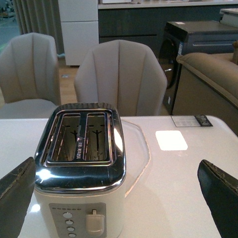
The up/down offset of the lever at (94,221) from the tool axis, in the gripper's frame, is 20.3 centimeters down.
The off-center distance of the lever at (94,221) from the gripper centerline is 1.7 centimeters to the left.
